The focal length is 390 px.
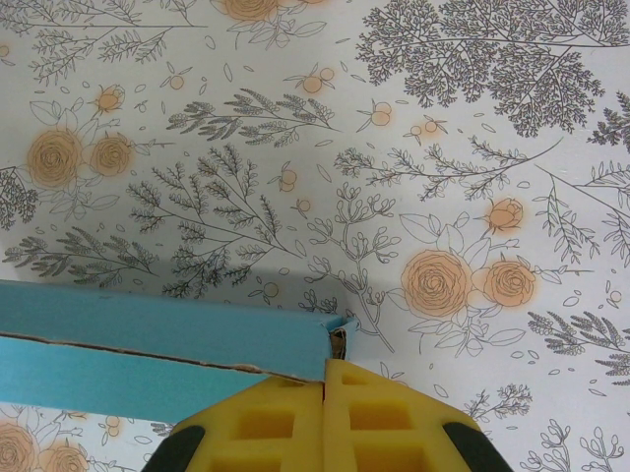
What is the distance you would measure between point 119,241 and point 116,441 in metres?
0.125

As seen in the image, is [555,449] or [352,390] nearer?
[352,390]

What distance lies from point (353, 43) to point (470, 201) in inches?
4.75

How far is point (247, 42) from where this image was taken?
247 mm

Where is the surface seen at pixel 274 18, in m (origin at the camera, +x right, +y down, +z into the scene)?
(-0.028, -0.140, 0.246)

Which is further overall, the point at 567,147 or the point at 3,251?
the point at 3,251

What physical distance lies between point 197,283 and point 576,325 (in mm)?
222

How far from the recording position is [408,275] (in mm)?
225

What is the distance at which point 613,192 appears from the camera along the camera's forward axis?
0.215 m

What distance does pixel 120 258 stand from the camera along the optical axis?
24.6 cm

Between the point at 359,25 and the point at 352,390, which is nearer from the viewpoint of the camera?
the point at 352,390

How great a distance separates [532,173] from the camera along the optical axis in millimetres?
221

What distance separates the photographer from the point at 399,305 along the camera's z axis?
22.4 cm

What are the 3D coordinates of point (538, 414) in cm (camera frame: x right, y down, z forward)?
(12.3, 10.0, 21.1)

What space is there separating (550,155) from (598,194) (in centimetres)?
3.4

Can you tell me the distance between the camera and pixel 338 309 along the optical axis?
8.99 inches

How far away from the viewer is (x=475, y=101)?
227 mm

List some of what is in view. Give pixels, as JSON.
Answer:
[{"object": "blue box", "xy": [148, 329]}]
